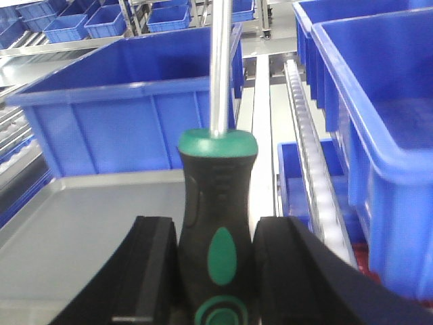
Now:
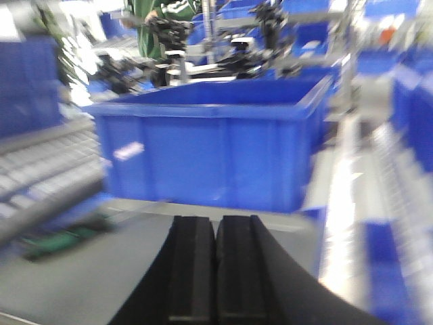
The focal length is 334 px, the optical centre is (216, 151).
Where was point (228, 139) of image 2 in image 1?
[157, 113]
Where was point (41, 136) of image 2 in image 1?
out of view
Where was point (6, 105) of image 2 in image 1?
out of view
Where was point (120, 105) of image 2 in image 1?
[46, 94]
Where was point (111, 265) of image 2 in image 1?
[76, 239]
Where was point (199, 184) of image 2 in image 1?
[138, 154]
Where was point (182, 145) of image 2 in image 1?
[116, 123]
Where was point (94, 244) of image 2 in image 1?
[54, 225]
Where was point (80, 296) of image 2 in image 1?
[57, 271]
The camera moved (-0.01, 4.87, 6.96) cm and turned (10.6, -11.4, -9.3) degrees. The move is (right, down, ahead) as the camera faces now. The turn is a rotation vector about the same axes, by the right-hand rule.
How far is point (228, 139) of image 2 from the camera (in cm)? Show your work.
In image 1: (157, 113)
Lens distortion: small
Corrected for the turn = (157, 113) rotated by (-10.6, 11.4, 9.3) degrees = (226, 172)
Disparity in y = 172 - 139 = 33 px
Pixels from centre = 172 - 151 = 21 px
Depth = (focal length * move down - pixels from centre * move ahead) / disparity = (334 * 4.87 - 21 * 6.96) / 33 = (1626.58 - 146.16) / 33 = 1480.42 / 33 = 44.9 cm
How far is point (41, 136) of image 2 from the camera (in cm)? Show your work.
In image 1: out of view, so can't triangulate
Depth ~ 109.2 cm
